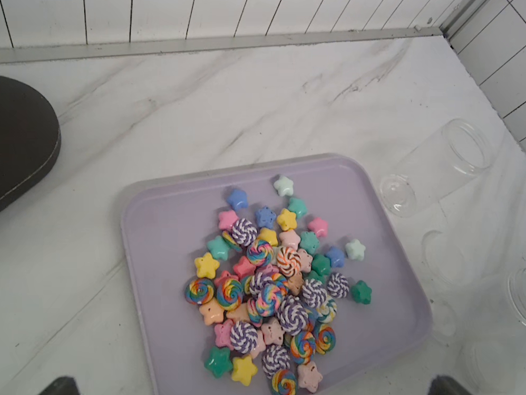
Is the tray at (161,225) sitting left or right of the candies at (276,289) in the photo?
Left

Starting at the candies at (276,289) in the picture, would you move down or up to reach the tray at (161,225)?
Up

